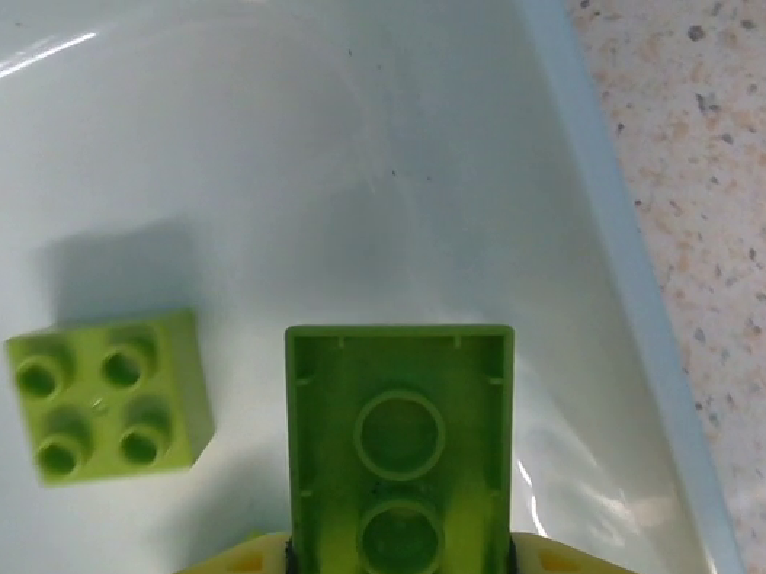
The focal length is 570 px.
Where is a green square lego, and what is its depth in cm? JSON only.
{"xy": [108, 397], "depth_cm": 11.2}
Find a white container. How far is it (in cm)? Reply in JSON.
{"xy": [609, 262], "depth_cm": 13.6}
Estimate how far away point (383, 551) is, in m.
0.086
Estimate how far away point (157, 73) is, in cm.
11.7
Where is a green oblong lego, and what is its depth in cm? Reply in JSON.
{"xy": [400, 465], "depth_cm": 8.5}
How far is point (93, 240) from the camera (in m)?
0.125
